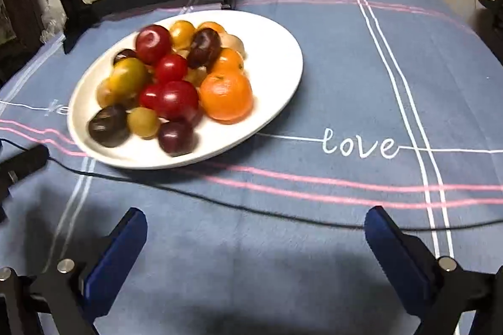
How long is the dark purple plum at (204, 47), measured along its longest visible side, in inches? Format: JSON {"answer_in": 1.6}
